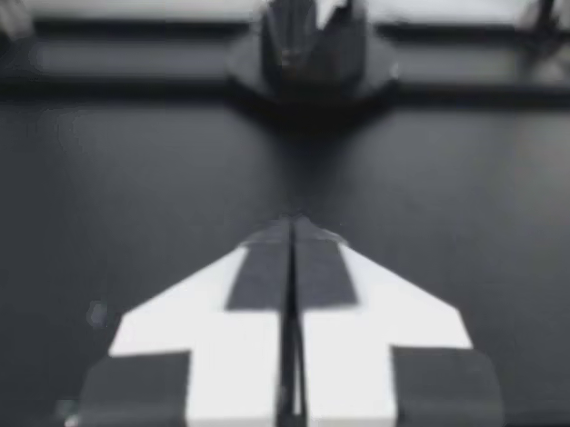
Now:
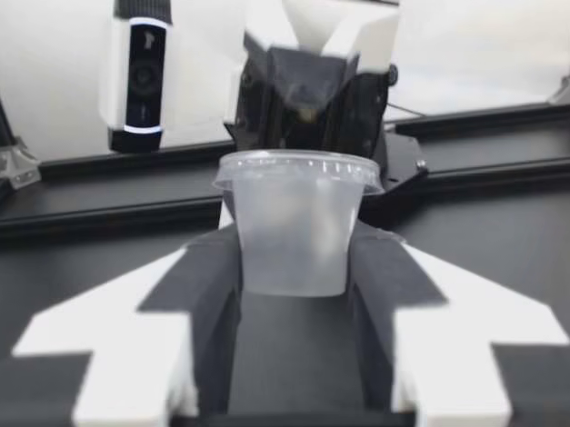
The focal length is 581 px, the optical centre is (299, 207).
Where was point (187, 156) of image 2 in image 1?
[178, 28]
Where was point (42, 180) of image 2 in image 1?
[36, 34]
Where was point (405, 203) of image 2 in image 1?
[376, 106]
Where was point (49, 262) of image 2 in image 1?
[59, 121]
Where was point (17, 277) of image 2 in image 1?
[31, 132]
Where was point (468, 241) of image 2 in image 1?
[423, 147]
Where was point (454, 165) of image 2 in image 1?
[421, 74]
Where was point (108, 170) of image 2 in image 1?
[101, 31]
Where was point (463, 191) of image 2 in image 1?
[425, 101]
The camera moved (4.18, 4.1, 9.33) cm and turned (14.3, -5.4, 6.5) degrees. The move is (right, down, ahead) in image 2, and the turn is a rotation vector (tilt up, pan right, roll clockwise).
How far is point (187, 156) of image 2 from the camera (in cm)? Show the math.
In image 1: (178, 28)
Lens distortion: small
Corrected for the turn = (178, 28) rotated by (-14.3, 5.4, -6.5) degrees = (228, 190)
Shift in x = 228 - 187 = 41 px
Pixels from centre = 228 - 299 = -71 px
Depth = (focal length * move right - pixels from centre * move ahead) / shift = (581 * 4.18 - (-71) * 9.33) / 41 = (2428.58 - (-662.43)) / 41 = 3091.01 / 41 = 75.4 cm
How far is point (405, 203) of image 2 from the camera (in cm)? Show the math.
In image 1: (376, 106)
Lens distortion: small
Corrected for the turn = (376, 106) rotated by (-14.3, 5.4, -6.5) degrees = (427, 240)
Shift in y = 240 - 203 = 37 px
Pixels from centre = 240 - 207 = 33 px
Depth = (focal length * move down - pixels from centre * move ahead) / shift = (581 * 4.1 - 33 * 9.33) / 37 = (2382.1 - 307.89) / 37 = 2074.21 / 37 = 56.1 cm
